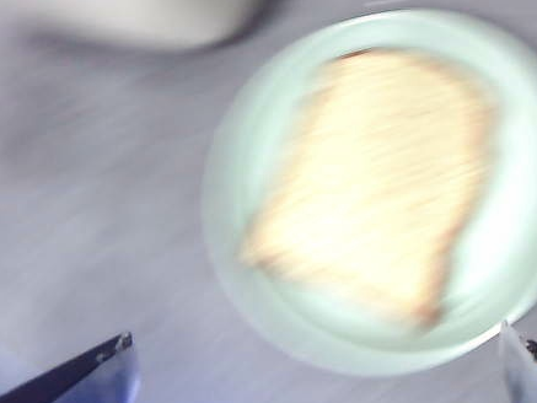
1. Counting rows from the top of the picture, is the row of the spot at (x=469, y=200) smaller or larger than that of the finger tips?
Smaller.
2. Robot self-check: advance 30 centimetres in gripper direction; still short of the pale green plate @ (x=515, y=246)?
Nope.
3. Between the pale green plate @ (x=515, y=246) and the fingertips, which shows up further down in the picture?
The fingertips.
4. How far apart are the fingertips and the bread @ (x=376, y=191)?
About 181 millimetres.
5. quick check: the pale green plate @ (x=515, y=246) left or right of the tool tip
Right.
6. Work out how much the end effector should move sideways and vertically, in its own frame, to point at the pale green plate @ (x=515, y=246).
Right by 102 millimetres, then down by 35 millimetres.
